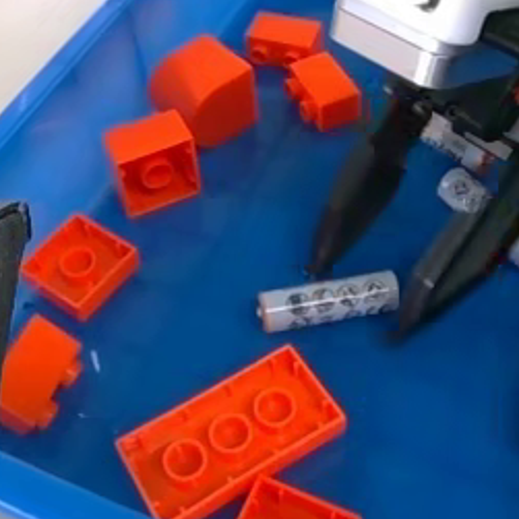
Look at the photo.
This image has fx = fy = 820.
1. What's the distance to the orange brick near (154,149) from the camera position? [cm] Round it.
It's about 28 cm away.
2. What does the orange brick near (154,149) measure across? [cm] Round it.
About 3 cm across.
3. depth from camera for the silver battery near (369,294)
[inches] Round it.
I'd say 10 in.
